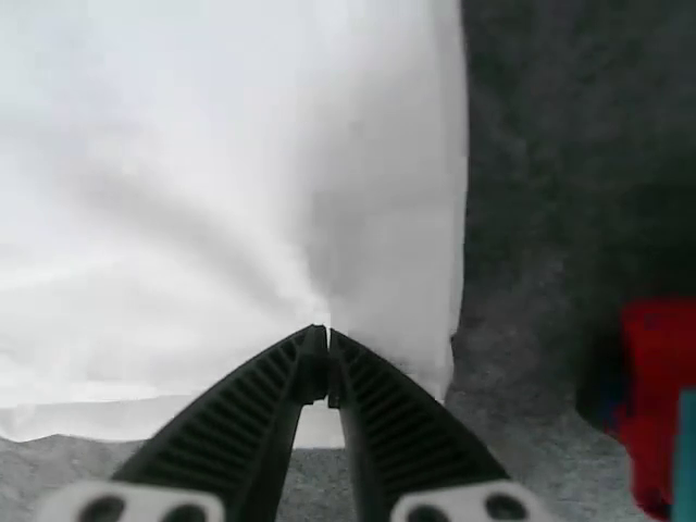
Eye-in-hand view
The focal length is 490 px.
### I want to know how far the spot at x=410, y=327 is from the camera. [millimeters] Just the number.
129

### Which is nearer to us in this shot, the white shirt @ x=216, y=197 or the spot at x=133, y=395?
white shirt @ x=216, y=197

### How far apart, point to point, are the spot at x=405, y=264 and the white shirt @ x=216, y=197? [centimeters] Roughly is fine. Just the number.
5

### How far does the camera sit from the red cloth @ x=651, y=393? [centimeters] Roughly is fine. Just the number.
10

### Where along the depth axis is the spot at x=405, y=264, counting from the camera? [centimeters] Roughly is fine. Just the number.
12

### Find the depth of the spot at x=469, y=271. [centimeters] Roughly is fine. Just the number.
12

